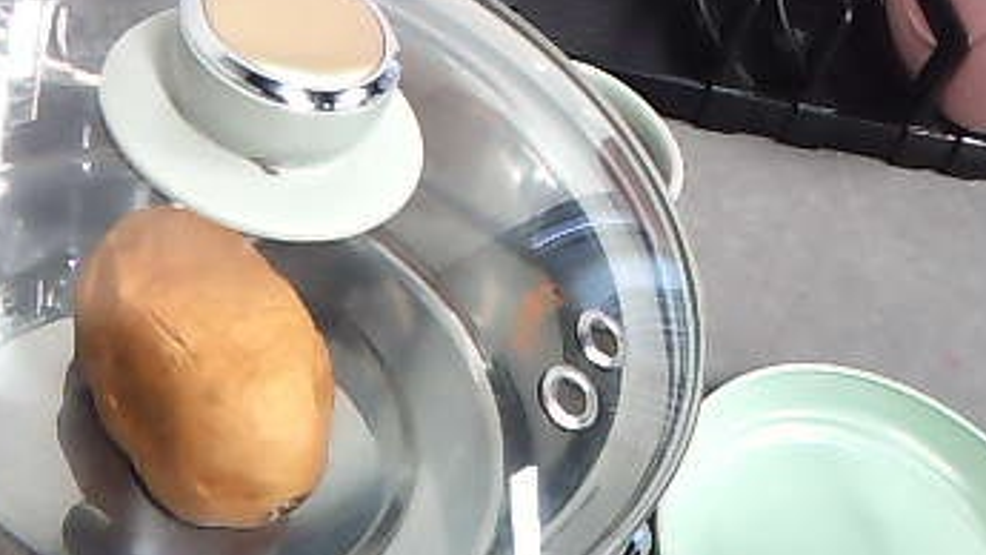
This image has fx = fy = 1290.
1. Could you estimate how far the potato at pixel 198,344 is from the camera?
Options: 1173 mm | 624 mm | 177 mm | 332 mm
332 mm
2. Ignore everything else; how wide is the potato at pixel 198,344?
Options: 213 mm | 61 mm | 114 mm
61 mm
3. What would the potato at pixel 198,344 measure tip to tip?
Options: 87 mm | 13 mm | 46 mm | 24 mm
87 mm
